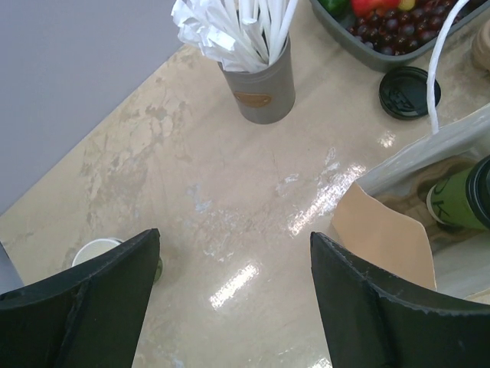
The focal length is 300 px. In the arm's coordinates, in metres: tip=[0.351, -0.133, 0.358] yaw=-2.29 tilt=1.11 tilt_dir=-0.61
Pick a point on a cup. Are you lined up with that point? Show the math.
Cup: at (264, 93)
Where the gripper would land if lowered vertically: (290, 256)
Gap right in the picture: about -0.021 m
Gap up in the picture: about 0.227 m
Picture right, in the arm's axes = (cos(yaw), sin(yaw)) = (cos(-2.29), sin(-2.29)) = (-0.659, -0.752)
Picture up, in the arm's axes = (-sin(yaw), cos(yaw)) = (0.752, -0.659)
Move = gap right * picture right + gap up * picture up = -0.021 * (-0.659, -0.752) + 0.227 * (0.752, -0.659) = (0.185, -0.134) m
New position = tip + move = (0.351, -0.133) + (0.185, -0.134) = (0.536, -0.267) m
Length of the move = sqrt(0.185^2 + (-0.134)^2) = 0.228 m
Lined up (within 0.02 m)? 0.228 >= 0.02, so no
